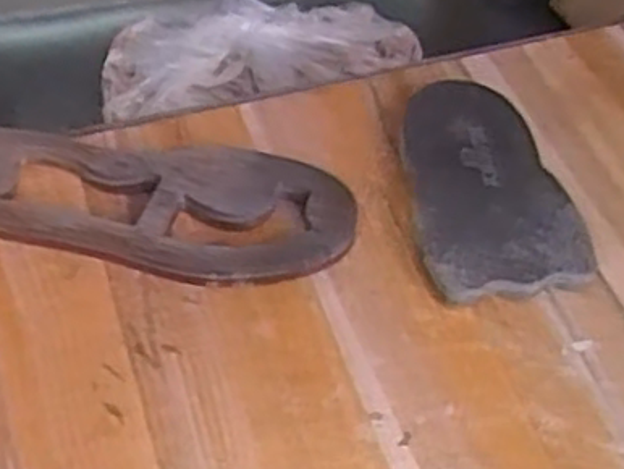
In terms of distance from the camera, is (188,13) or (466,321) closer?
(466,321)

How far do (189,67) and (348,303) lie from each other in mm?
616

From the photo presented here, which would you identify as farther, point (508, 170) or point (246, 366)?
point (508, 170)

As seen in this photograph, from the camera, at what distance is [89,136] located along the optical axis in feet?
2.28

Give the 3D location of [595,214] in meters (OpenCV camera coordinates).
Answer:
(0.198, -0.014, 0.660)

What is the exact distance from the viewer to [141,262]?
0.63 metres

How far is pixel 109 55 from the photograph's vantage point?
1.26 meters

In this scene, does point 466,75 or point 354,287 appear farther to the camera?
point 466,75

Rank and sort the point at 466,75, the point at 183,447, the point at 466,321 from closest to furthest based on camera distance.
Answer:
the point at 183,447, the point at 466,321, the point at 466,75

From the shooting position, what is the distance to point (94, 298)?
0.62 metres

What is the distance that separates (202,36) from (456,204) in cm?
62.6

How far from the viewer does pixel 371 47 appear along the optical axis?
1.21 m

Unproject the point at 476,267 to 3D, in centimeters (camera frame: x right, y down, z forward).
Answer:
(10.8, 2.2, 62.1)

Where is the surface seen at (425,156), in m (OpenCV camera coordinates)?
(0.080, -0.055, 0.668)

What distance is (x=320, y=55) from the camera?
3.955ft

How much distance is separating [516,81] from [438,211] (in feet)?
0.51

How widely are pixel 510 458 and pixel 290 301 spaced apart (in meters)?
0.17

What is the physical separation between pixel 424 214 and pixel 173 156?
177mm

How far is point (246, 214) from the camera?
0.65 metres

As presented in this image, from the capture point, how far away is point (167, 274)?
0.62 metres

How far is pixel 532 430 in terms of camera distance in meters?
0.57

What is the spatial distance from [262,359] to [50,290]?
150mm

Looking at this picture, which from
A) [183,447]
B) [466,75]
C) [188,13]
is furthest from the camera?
[188,13]
